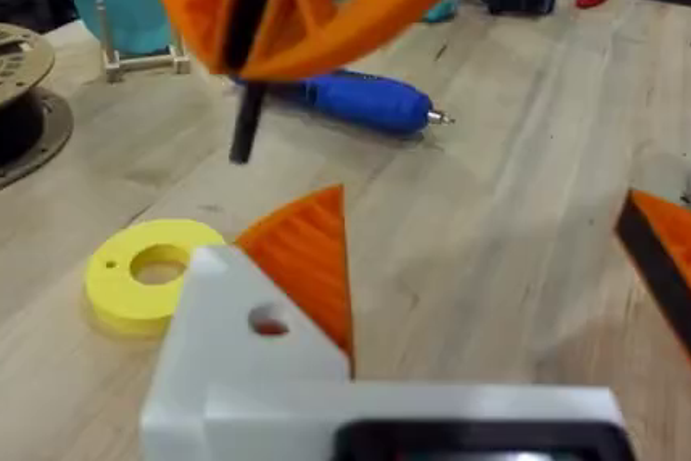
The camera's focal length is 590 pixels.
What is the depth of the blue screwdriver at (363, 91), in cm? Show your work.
Actual size ≈ 4.5 cm
Endpoints: (355, 123), (368, 74)
Apparent size = √((368 − 355)² + (123 − 74)²) = 51 px
Distance = focal length × actual size / apparent size = 590 × 4.5 / 51 = 52.1 cm
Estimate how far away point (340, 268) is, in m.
0.160
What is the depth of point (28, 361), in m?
0.328
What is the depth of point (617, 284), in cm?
39.4
